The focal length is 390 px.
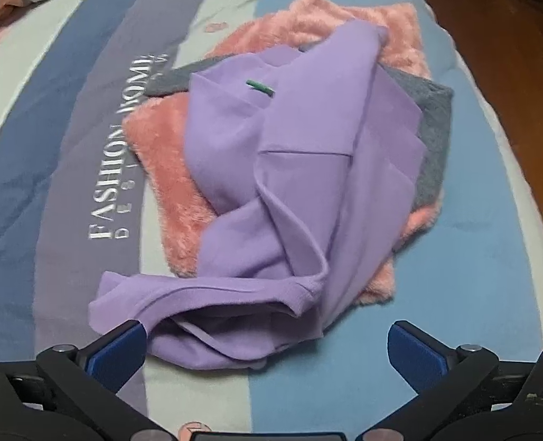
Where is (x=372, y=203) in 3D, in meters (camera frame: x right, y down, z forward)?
(0.098, -0.017, 0.374)

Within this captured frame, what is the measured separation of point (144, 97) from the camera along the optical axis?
20.61 inches

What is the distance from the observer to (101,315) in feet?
1.17

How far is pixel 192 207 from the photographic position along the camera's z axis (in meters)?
0.40

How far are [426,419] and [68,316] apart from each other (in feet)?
1.46

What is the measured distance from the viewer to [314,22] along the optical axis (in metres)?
0.52

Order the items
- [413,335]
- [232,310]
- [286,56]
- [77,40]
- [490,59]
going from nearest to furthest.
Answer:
[413,335]
[232,310]
[286,56]
[77,40]
[490,59]

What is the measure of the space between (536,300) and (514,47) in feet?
4.55

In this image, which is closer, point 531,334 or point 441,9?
point 531,334

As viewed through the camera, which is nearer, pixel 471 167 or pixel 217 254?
pixel 217 254

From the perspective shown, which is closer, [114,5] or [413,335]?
[413,335]

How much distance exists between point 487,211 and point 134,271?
46.1cm

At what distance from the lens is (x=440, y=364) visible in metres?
0.09

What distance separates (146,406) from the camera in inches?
14.88

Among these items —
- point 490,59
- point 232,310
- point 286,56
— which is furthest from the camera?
point 490,59

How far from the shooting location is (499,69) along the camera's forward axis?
1262 mm

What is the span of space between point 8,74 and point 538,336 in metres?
0.97

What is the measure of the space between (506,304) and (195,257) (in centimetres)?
39.2

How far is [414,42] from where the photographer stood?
1.706 feet

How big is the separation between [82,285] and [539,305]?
60.1cm

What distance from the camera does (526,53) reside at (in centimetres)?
130.6

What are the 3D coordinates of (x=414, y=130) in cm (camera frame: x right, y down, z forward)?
(16.2, -10.3, 41.4)

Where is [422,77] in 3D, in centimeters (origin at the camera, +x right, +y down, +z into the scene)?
(19.5, -18.7, 45.8)
